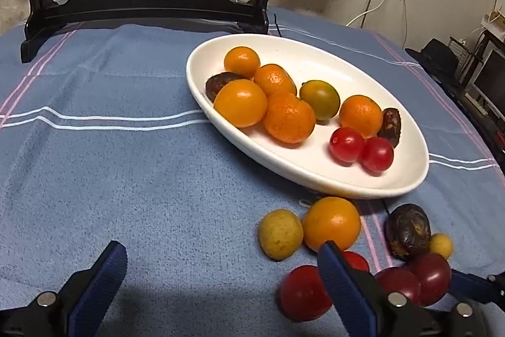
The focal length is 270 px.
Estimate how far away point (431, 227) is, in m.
0.182
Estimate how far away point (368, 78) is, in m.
0.294
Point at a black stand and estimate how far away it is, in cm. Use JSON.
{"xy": [48, 16], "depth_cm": 29.2}
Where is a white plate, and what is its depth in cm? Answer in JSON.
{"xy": [412, 159], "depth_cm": 21.3}
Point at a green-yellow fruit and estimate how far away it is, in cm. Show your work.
Position in the image: (279, 232)
Edge pixels: (260, 244), (300, 223)
Apparent size = √((300 - 260)² + (244 - 223)²) = 45 px
True size ≈ 2.6 cm
Depth = focal length · true size / apparent size = 270 · 2.6 / 45 = 15.6 cm
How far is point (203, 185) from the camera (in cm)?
17.8
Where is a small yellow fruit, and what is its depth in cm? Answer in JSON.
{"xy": [441, 243], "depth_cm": 15.0}
